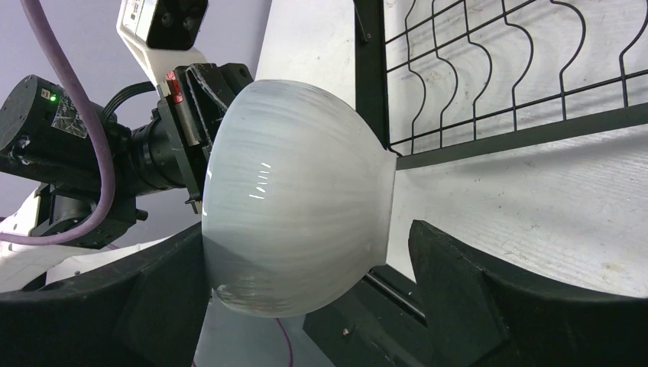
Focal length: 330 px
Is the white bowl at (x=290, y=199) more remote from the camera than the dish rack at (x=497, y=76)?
No

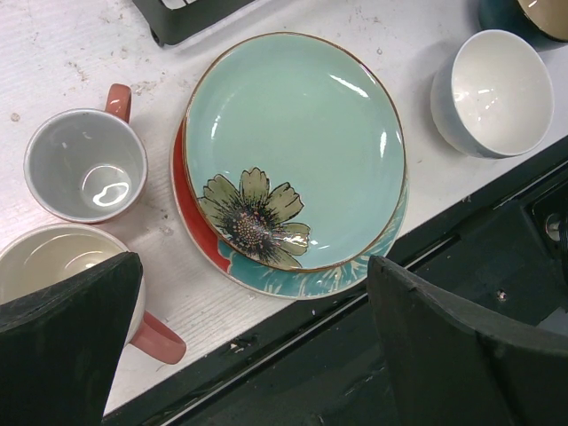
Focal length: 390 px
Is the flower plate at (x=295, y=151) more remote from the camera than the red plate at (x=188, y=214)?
Yes

